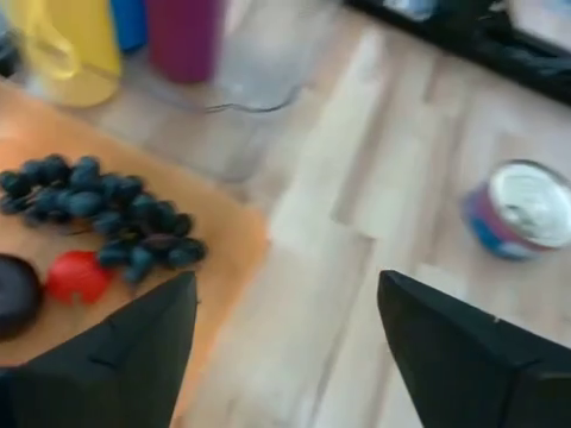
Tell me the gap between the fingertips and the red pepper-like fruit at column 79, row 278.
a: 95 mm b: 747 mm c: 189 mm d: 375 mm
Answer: c
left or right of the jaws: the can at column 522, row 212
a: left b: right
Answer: b
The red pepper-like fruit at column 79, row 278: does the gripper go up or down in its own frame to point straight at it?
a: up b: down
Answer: b
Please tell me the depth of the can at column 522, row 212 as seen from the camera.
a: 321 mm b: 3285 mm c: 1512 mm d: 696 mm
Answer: a
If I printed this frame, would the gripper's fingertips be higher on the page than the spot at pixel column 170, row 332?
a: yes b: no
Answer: a
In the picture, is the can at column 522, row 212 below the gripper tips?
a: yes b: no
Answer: b
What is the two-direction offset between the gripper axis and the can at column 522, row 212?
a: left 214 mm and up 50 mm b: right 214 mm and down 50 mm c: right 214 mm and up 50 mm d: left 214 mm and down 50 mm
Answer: b
